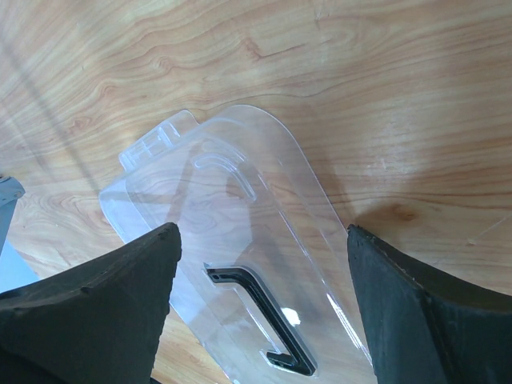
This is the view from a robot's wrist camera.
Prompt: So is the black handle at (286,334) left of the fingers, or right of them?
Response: right

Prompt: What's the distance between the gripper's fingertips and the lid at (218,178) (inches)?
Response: approx. 1.9 in

